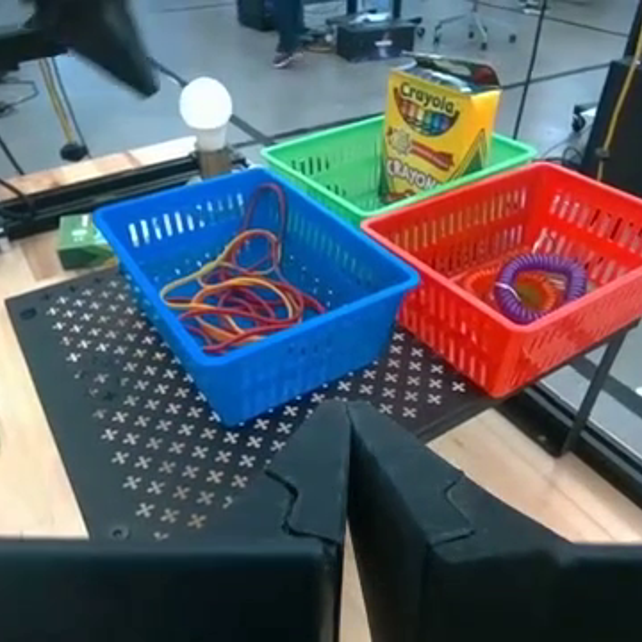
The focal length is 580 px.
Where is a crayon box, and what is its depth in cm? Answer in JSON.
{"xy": [443, 90], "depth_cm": 35.3}
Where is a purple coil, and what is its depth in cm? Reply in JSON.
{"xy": [550, 264], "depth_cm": 32.2}
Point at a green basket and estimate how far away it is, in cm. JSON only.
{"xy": [329, 161], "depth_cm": 41.4}
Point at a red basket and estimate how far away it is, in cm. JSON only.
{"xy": [539, 207], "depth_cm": 37.1}
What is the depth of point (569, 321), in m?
0.256
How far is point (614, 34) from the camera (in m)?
4.409
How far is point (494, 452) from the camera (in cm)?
42.8
